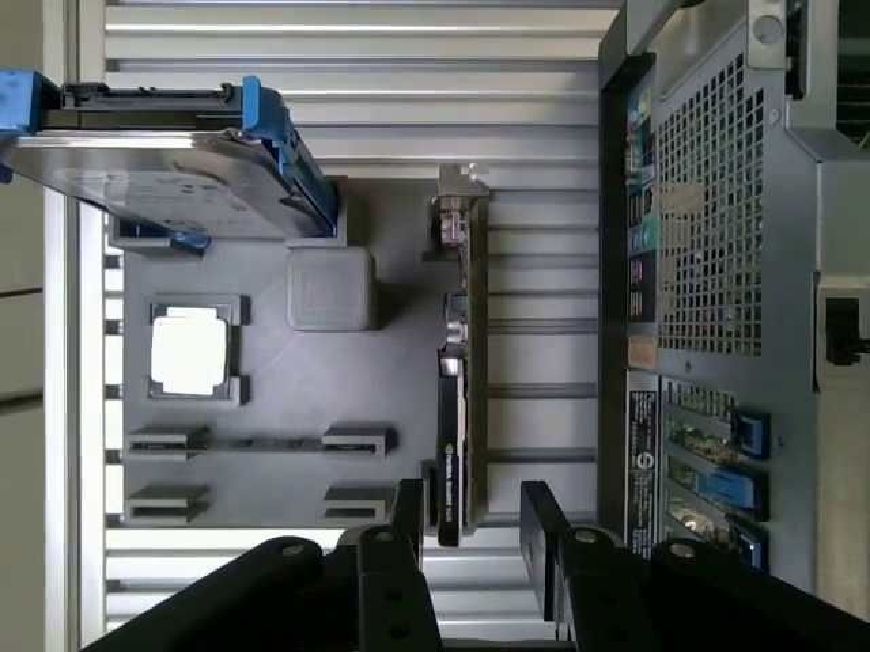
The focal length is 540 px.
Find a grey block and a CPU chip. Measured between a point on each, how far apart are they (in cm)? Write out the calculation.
Grey block: at (329, 288), depth ≈ 18.0 cm
CPU chip: at (188, 351), depth ≈ 30.2 cm
Offset across the image ≈ 10.7 cm
Depth offset = 30.2 − 18.0 = 12.2 cm
Total distance = √(offset across the image² + depth offset²) = √(10.7² + 12.2²) = 16.2 cm
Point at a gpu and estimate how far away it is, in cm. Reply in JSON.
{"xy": [458, 394], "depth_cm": 24.5}
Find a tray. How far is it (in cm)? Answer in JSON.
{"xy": [355, 394], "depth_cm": 31.9}
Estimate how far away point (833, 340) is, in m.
0.155
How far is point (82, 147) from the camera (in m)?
0.173
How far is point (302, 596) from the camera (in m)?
0.098
